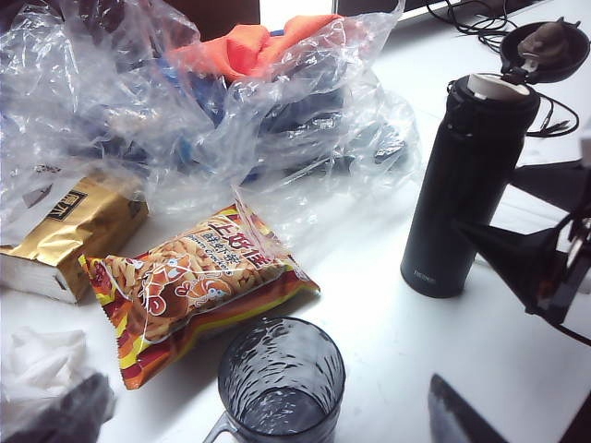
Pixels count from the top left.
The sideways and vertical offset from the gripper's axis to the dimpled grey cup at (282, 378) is 0.008 metres to the left and 0.178 metres down.
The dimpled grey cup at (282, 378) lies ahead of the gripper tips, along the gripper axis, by 0.156 metres.
